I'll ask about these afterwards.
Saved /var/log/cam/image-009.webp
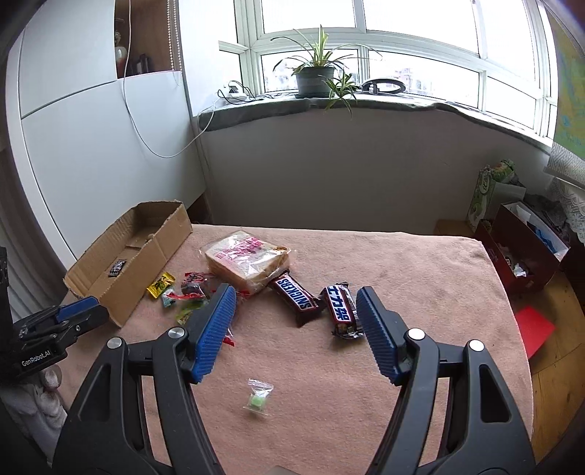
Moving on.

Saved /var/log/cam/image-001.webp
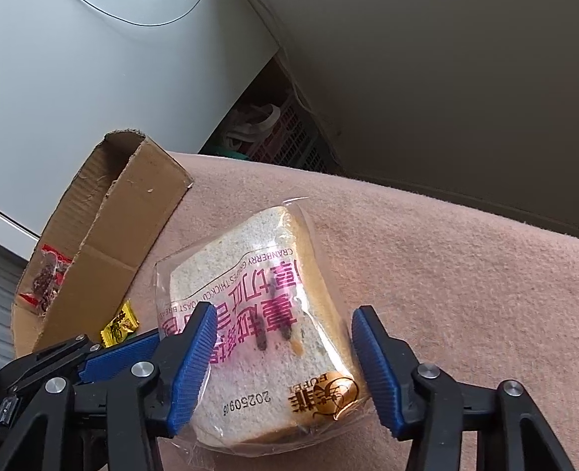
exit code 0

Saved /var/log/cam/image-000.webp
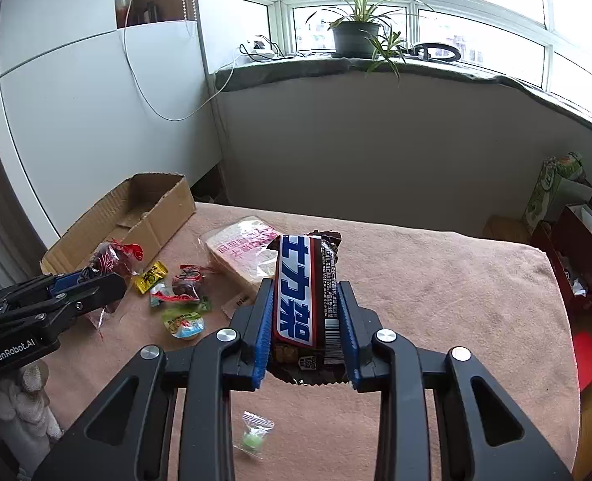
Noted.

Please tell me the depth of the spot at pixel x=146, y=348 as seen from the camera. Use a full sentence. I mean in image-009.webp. The distance from the camera to the spot at pixel x=146, y=348 is 6.6 cm.
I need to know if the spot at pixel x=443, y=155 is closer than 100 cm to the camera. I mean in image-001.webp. Yes.
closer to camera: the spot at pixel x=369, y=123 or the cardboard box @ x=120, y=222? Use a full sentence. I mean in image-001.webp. Of the spot at pixel x=369, y=123 and the cardboard box @ x=120, y=222, the lower depth value goes to the cardboard box @ x=120, y=222.
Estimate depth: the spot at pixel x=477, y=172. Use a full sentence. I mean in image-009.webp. From the lens, the spot at pixel x=477, y=172 is about 63.1 cm away.
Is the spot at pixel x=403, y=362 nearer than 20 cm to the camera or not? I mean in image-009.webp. Yes.
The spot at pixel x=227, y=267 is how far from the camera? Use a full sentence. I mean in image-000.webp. The depth of the spot at pixel x=227, y=267 is 26.3 cm.
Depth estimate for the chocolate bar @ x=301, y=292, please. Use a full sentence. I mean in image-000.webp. The camera is separated from the chocolate bar @ x=301, y=292 by 11.1 cm.
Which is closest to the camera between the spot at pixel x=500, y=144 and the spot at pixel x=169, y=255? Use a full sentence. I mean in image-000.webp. For the spot at pixel x=500, y=144 versus the spot at pixel x=169, y=255, closer to the camera is the spot at pixel x=169, y=255.
